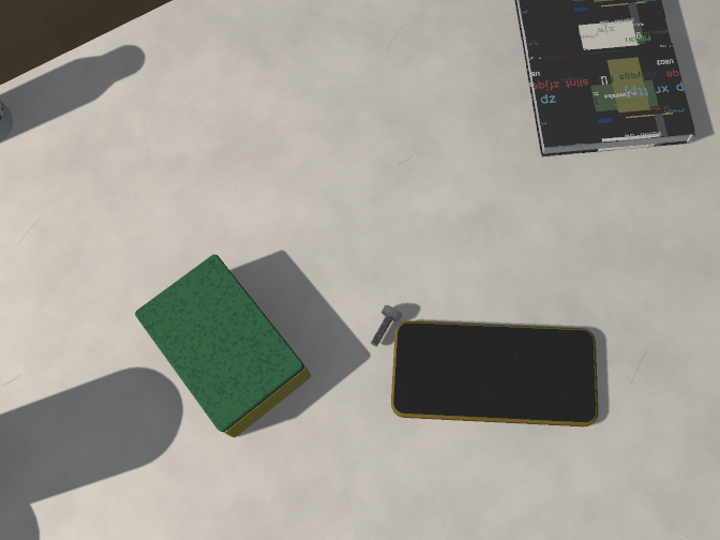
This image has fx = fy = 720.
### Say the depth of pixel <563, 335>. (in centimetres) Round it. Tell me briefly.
Pixel <563, 335> sits about 50 centimeters away.

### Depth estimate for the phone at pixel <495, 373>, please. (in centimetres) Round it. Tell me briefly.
Roughly 50 centimeters from the viewpoint.

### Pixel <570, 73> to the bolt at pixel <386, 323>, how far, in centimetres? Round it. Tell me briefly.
It comes to 25 centimeters.

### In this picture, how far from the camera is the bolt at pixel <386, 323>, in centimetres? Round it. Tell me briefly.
About 52 centimeters.

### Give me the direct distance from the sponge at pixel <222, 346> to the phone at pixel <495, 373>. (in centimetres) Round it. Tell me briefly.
It's about 19 centimeters.

